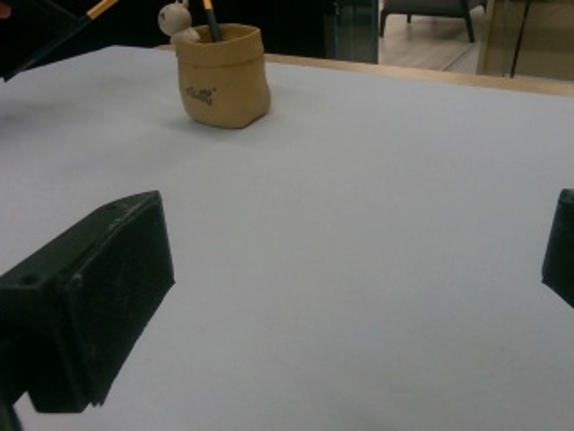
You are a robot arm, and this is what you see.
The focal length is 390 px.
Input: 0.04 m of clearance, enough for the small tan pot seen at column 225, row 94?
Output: No
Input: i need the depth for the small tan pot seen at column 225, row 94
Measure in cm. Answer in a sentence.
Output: In camera coordinates, the small tan pot seen at column 225, row 94 has a depth of 34.5 cm.
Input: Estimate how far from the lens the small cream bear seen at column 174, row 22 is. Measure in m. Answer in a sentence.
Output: Seen from the camera, the small cream bear seen at column 174, row 22 lies at a depth of 0.328 m.
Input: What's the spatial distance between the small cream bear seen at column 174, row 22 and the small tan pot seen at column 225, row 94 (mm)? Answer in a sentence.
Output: A string stretched from the small cream bear seen at column 174, row 22 to the small tan pot seen at column 225, row 94 would measure 70 mm.
